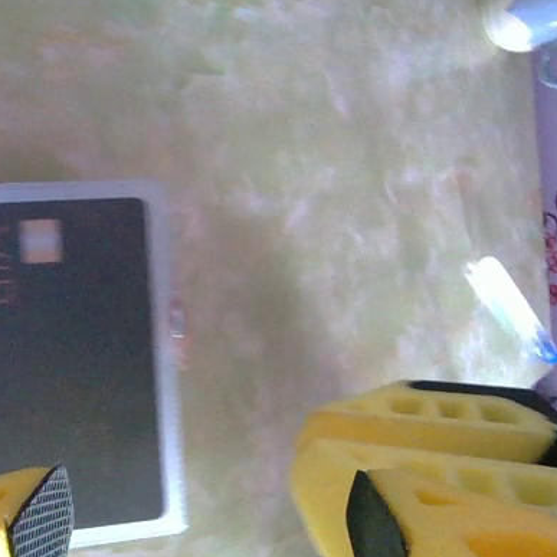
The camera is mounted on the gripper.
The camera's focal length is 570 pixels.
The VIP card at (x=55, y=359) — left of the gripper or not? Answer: Yes.
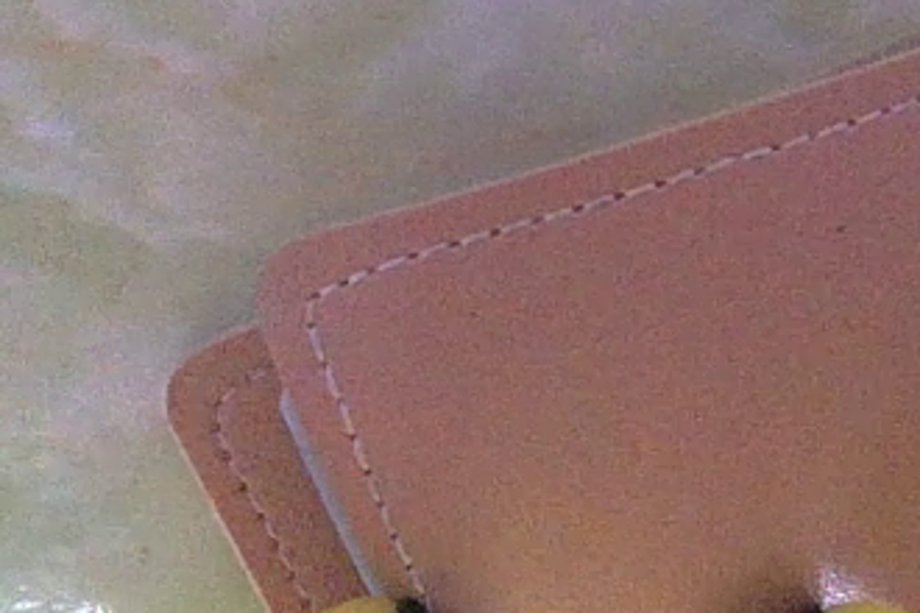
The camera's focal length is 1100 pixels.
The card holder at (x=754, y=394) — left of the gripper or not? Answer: No.
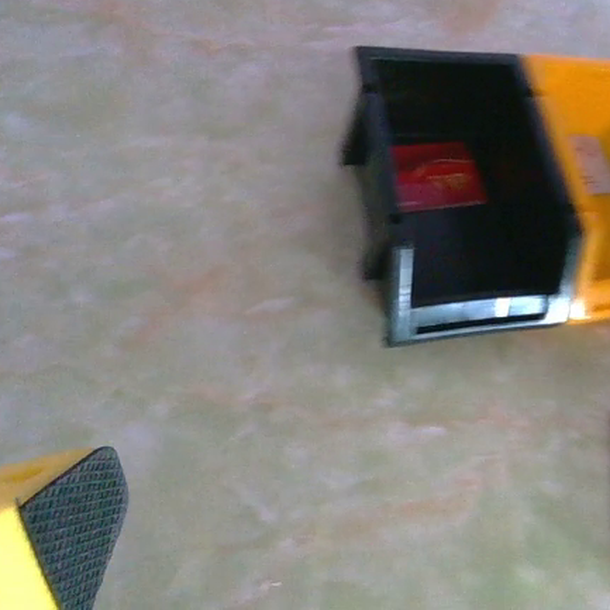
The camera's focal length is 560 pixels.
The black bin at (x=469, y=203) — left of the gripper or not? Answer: No.
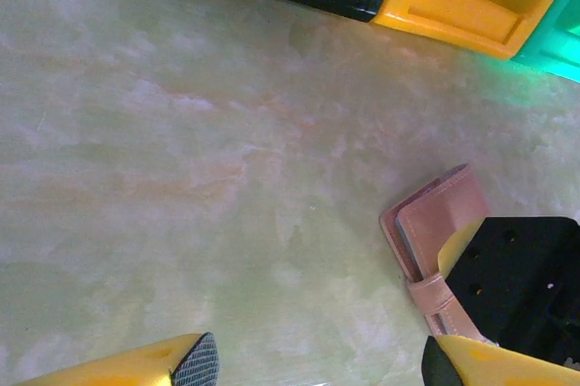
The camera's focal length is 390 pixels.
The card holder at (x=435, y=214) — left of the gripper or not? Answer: No.
